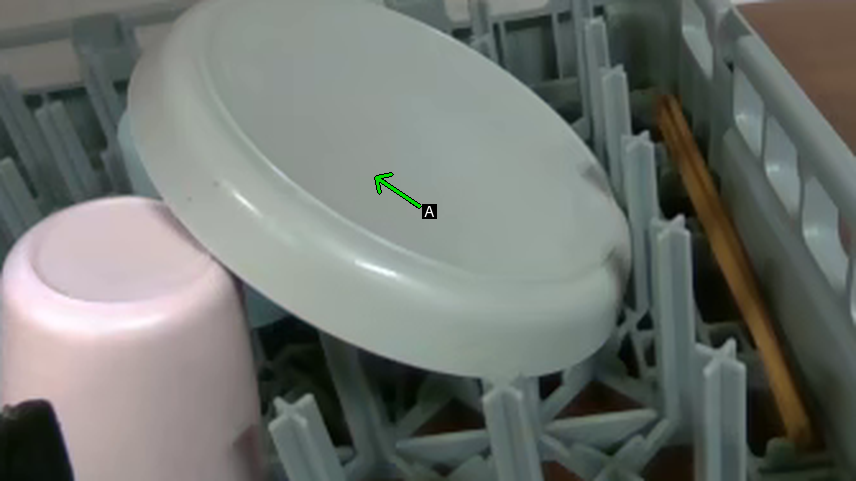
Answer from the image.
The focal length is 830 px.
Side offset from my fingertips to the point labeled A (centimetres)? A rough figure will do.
left by 3 centimetres

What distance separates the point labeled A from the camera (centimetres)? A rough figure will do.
25 centimetres

